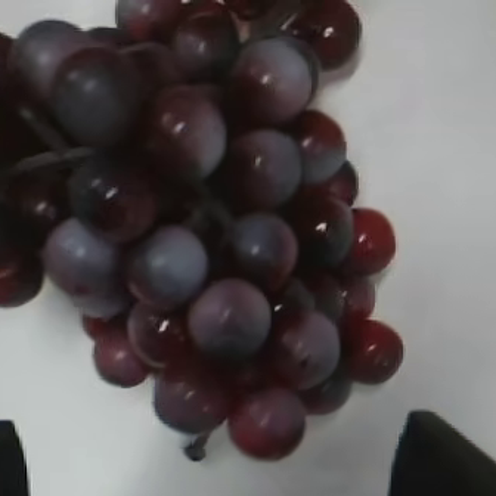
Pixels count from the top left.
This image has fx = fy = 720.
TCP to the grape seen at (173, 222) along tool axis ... 0.044 meters
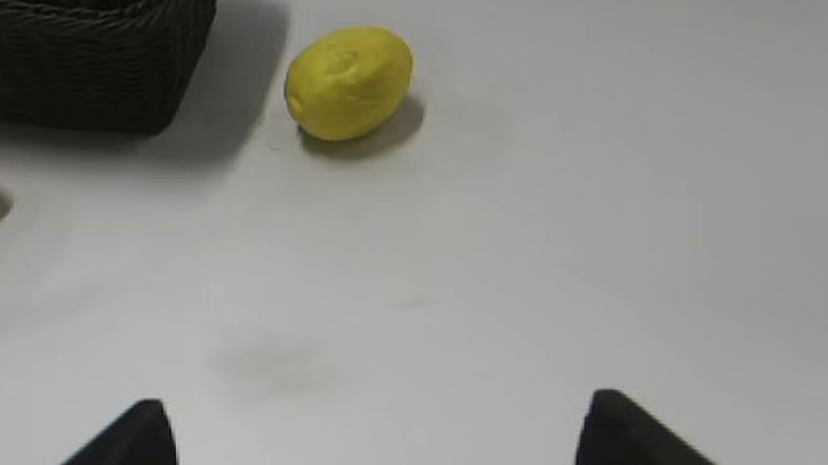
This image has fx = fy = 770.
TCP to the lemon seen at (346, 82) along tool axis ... 0.349 meters
